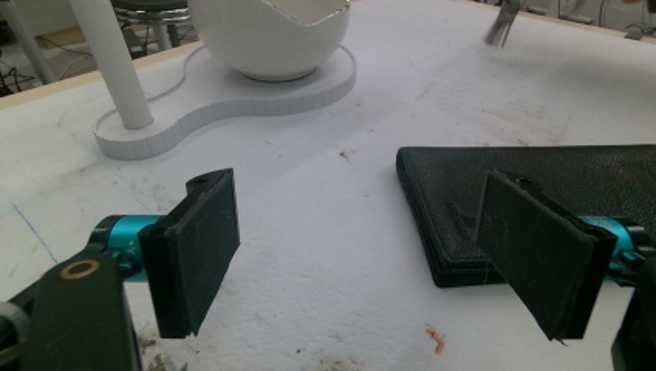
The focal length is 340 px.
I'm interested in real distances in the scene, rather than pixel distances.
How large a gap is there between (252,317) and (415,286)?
3.15 inches

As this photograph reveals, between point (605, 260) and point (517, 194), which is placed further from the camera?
point (517, 194)

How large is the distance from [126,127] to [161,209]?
0.271 ft

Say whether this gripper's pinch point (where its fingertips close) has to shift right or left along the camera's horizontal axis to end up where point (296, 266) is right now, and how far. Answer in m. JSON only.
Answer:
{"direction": "left", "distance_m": 0.026}

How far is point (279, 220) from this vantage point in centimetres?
19.8

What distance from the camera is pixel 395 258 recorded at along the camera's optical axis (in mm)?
180

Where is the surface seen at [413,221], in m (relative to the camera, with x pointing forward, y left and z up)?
(0.201, -0.051, -0.022)

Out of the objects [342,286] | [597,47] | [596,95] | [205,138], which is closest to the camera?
[342,286]

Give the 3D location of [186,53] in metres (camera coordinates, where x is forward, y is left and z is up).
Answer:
(0.400, 0.170, 0.159)

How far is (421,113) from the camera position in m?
0.299

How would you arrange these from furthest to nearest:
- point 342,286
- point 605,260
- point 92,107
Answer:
point 92,107 → point 342,286 → point 605,260

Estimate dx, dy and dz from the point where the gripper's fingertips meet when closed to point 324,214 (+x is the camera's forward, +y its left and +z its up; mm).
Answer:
(89, 12, -10)

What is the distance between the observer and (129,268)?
0.071 meters

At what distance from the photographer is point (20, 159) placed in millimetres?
231

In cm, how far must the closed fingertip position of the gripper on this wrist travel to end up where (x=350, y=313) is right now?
6.8

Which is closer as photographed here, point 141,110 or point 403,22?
point 141,110

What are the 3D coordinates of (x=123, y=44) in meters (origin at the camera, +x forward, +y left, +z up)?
(0.212, 0.130, 0.090)

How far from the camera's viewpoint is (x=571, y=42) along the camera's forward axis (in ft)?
1.499

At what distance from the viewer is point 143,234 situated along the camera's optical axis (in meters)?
0.067

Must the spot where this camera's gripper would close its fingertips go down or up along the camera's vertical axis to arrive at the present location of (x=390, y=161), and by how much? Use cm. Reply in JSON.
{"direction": "up", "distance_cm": 2.5}

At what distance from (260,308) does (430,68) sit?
0.323m

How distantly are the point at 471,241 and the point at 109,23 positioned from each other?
241 mm

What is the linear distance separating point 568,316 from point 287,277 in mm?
123

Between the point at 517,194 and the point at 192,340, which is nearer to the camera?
the point at 517,194

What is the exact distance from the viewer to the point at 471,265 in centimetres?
16.1

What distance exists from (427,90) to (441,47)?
13.4 cm

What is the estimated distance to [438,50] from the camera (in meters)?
0.420
